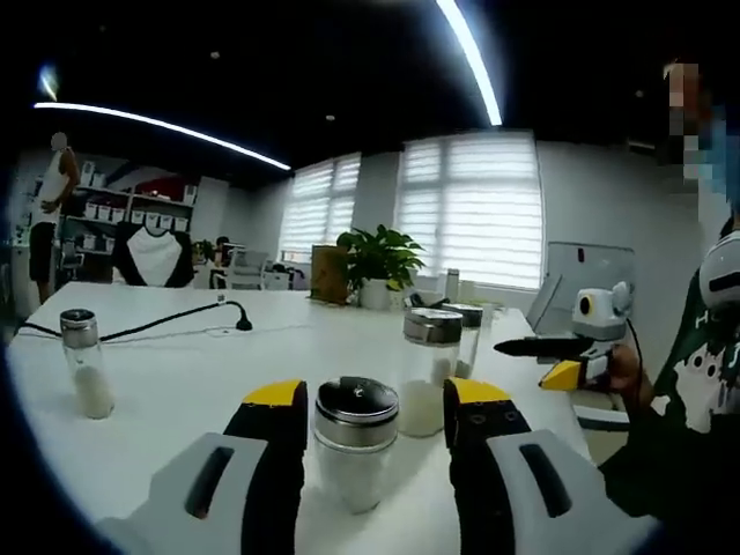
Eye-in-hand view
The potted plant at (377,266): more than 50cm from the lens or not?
yes
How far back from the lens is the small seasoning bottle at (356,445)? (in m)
0.094m
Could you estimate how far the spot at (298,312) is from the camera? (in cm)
73.1cm
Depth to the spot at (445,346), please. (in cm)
19.0cm
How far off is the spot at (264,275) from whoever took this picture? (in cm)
263.6cm
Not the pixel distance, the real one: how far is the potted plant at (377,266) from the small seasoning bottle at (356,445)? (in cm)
89.3cm
